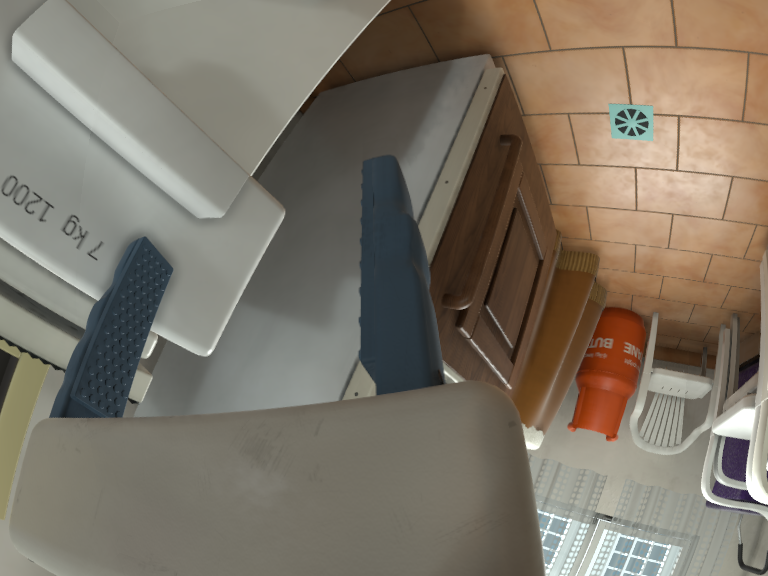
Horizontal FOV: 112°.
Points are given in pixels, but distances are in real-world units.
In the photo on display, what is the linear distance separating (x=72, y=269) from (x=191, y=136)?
7.5 cm

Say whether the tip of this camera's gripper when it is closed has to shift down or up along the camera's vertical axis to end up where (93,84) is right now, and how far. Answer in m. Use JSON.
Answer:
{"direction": "up", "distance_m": 0.039}

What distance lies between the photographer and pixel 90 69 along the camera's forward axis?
98mm

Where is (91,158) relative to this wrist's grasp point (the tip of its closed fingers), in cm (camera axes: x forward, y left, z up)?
(-0.6, 11.8, 1.9)

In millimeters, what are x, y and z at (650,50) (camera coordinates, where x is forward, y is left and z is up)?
(572, -550, 490)

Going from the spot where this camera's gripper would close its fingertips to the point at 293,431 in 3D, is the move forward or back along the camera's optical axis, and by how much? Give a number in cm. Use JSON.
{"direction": "back", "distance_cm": 7.5}

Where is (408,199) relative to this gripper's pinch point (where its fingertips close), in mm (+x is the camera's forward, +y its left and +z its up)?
(-14, -12, -8)

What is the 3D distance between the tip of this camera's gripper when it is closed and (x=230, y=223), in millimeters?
92

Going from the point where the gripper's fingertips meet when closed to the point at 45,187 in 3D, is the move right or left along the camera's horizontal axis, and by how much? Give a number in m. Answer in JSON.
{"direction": "left", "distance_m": 0.131}

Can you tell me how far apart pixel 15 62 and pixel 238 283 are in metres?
0.156

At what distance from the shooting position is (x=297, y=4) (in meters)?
0.280

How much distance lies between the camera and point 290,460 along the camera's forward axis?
5.4 cm

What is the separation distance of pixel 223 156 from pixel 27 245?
9.3 cm

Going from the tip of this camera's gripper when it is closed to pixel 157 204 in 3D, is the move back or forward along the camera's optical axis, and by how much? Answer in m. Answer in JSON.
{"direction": "forward", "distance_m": 0.023}

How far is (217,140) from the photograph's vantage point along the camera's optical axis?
254mm

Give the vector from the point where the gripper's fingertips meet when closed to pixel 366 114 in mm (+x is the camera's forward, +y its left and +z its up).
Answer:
(727, 36, 372)

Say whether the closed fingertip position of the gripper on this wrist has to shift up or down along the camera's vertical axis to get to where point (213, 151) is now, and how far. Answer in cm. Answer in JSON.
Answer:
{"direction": "up", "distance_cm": 2.2}

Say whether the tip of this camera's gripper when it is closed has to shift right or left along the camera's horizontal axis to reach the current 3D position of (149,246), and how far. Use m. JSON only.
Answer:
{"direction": "left", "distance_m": 0.094}

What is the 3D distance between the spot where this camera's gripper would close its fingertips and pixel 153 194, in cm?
10.1

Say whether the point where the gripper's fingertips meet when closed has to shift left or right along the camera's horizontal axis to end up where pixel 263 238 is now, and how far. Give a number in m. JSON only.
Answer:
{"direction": "left", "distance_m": 0.061}
